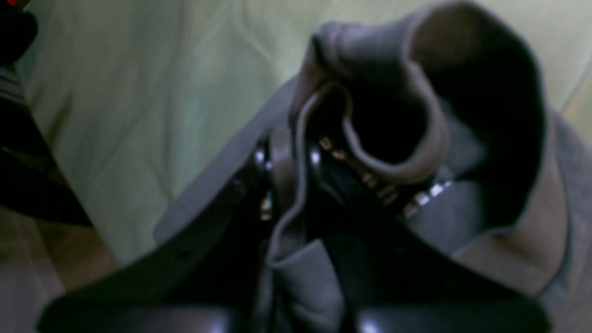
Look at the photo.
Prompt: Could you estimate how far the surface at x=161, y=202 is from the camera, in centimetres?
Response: Depth: 19.9 centimetres.

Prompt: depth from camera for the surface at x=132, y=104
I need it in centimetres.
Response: The depth is 22.2 centimetres.

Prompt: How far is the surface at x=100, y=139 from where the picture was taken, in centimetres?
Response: That's 23.1 centimetres.

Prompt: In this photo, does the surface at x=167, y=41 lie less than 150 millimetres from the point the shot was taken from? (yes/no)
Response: no

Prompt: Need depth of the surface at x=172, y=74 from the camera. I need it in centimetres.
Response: Roughly 21.2 centimetres from the viewpoint.

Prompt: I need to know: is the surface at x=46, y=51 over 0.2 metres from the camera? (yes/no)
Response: yes

